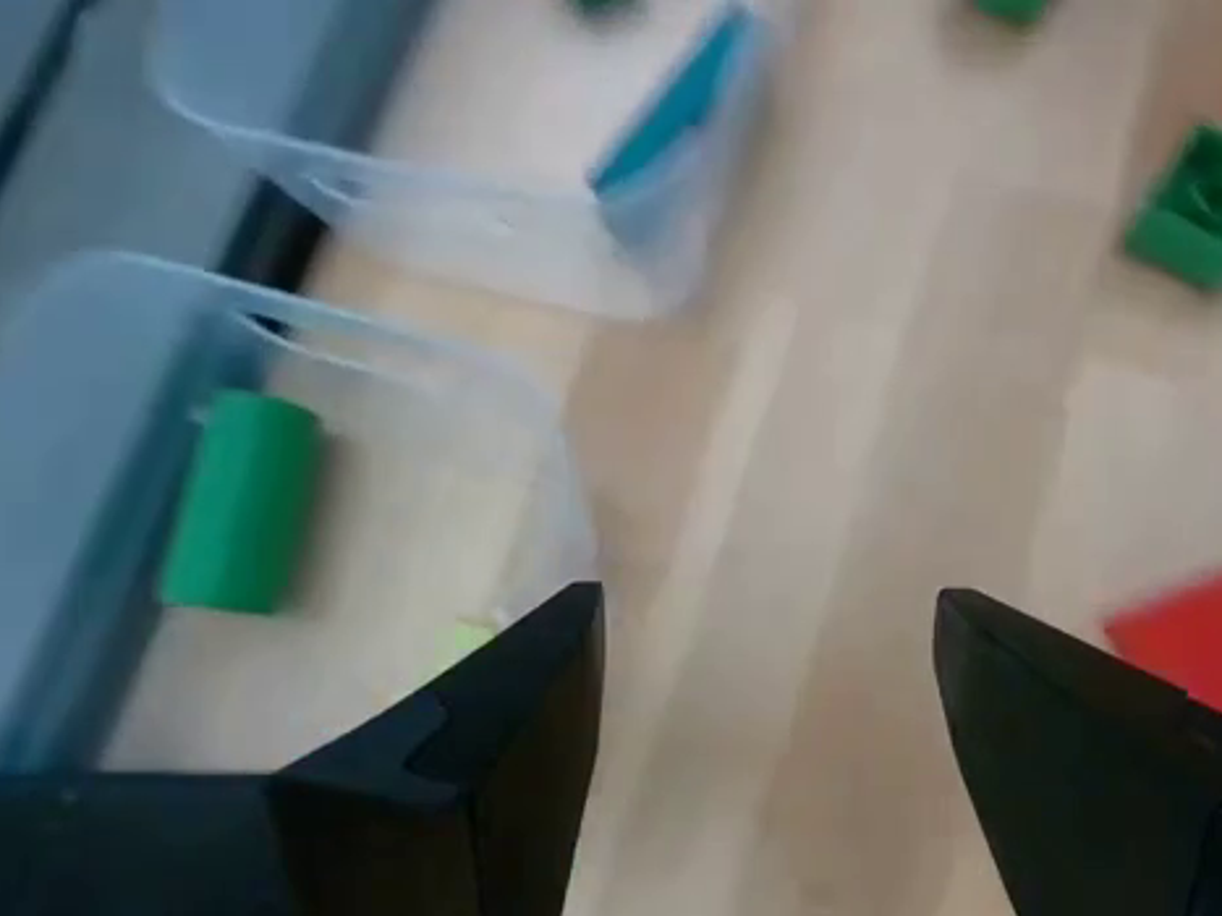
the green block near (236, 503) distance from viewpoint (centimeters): 23.6
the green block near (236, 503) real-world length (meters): 0.061
